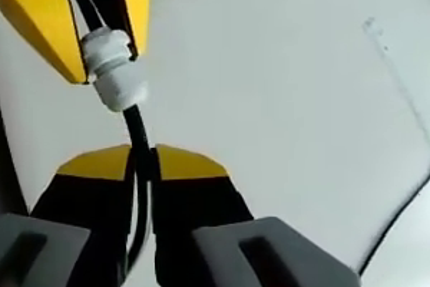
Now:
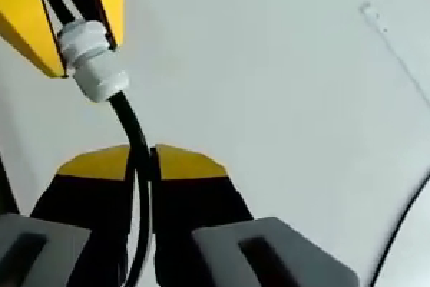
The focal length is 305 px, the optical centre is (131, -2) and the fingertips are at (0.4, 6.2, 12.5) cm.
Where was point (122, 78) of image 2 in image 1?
[141, 89]
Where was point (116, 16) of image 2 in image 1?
[141, 26]
